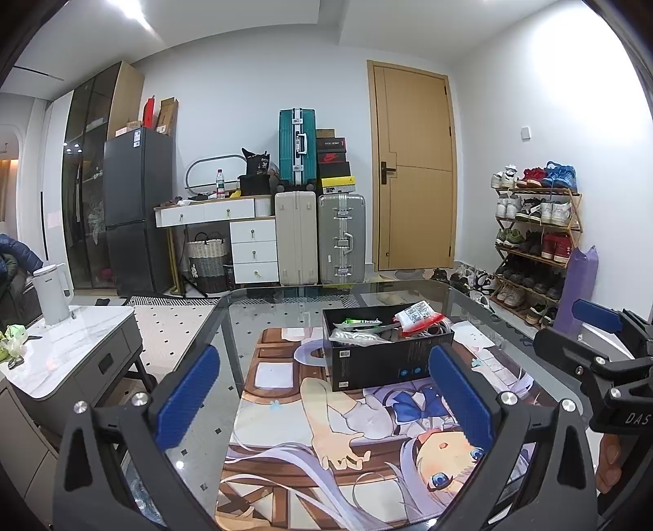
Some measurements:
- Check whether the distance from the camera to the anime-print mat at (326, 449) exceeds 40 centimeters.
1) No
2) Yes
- 1) No
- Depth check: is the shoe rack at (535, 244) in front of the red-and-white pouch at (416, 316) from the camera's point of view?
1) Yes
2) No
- 2) No
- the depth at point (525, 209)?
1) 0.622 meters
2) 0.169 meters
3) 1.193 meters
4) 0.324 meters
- 3) 1.193 meters
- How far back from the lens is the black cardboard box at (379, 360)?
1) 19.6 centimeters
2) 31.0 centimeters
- 2) 31.0 centimeters
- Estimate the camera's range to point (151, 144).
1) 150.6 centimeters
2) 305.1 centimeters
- 1) 150.6 centimeters
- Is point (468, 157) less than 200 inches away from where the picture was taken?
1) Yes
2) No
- 1) Yes
